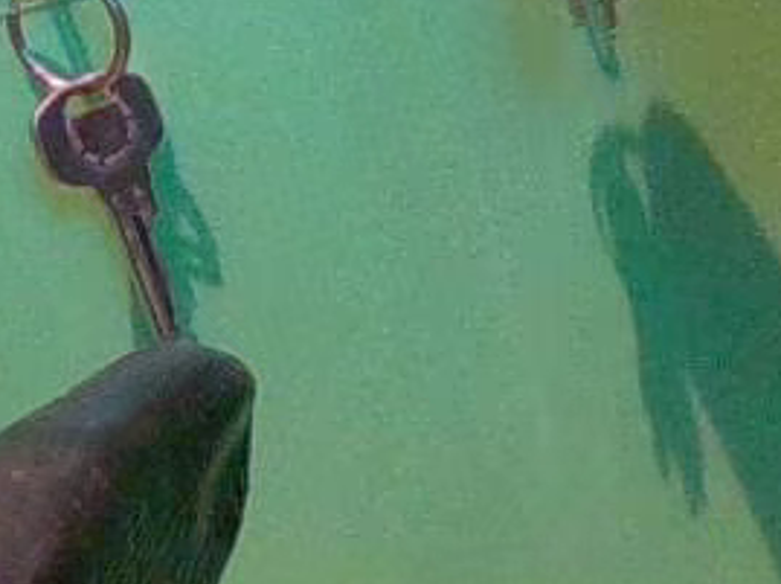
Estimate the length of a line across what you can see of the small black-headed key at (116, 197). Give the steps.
Physical size ≈ 4.2 cm
Edges: (89, 93), (145, 310)
Apparent size = √((145 − 89)² + (310 − 93)²) = 224 px
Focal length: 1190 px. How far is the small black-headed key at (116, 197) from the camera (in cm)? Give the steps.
Depth = focal length × physical size ÷ apparent size = 1190 × 4.2 ÷ 224 = 22.3 cm
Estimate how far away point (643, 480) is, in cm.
28.5
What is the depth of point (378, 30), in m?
0.230
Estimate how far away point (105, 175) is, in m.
0.217
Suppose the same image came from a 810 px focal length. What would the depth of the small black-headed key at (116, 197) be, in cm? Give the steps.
Depth = focal length × physical size ÷ apparent size = 810 × 4.2 ÷ 224 = 15.2 cm
